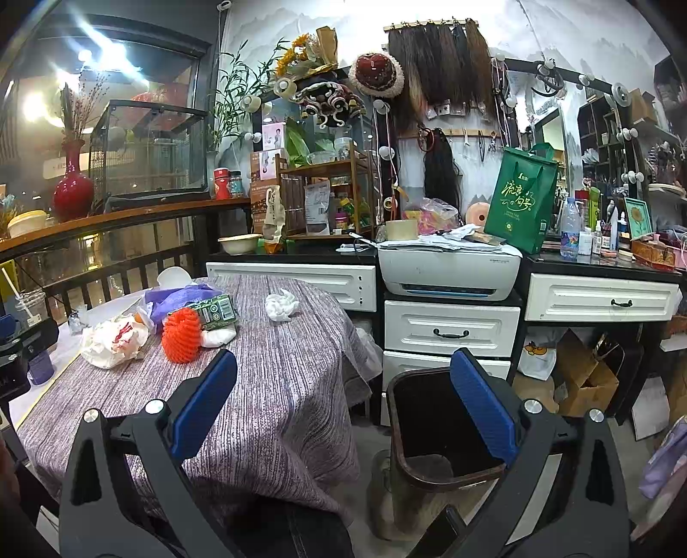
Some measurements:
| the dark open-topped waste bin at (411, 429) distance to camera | 57.3 centimeters |
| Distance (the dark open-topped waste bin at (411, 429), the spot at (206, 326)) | 53.3 centimeters |
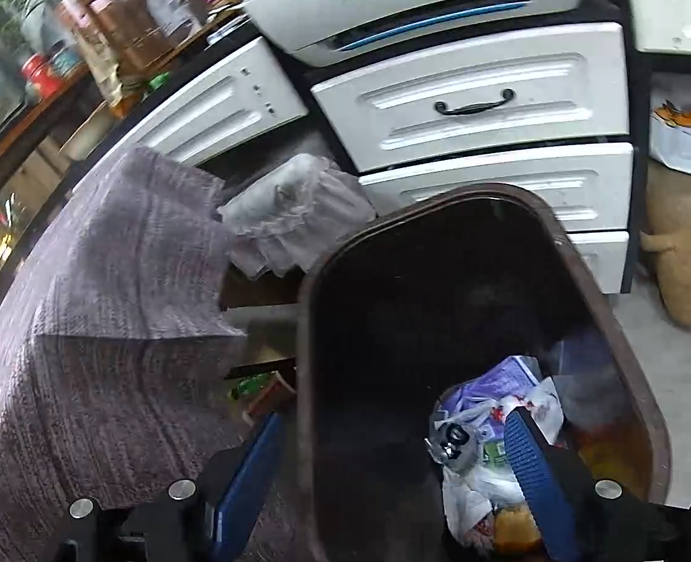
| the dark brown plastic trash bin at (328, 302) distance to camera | 32.6 centimeters |
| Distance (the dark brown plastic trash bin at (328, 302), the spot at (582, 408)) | 24.4 centimeters |
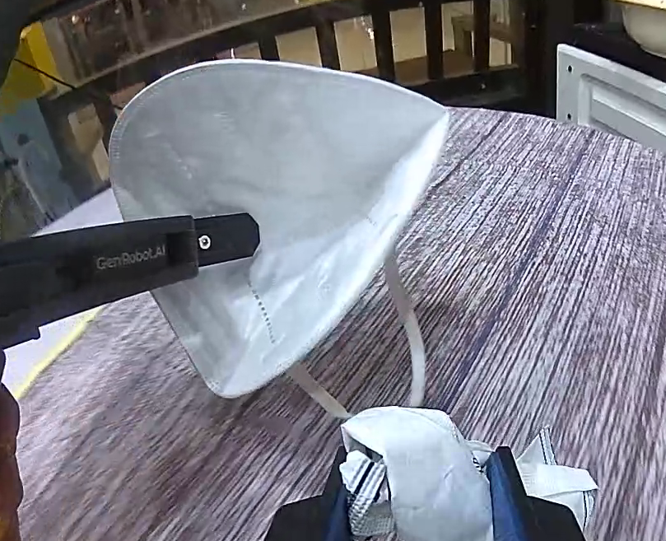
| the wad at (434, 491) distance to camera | 11.4 centimeters |
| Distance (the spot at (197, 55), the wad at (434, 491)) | 122.7 centimeters |
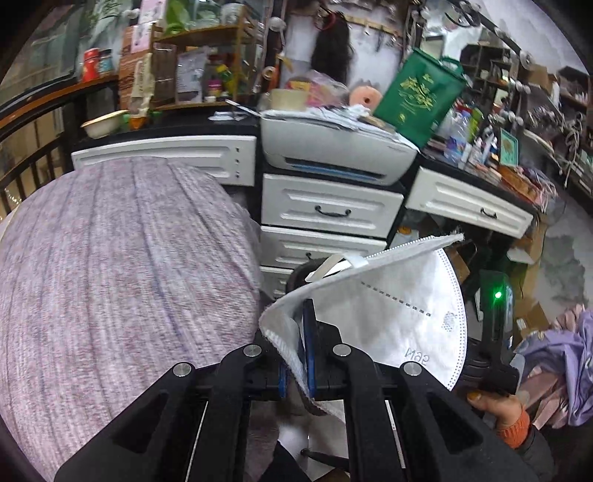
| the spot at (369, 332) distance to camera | 13.4 centimeters |
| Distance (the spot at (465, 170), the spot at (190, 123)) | 87.5 centimeters |
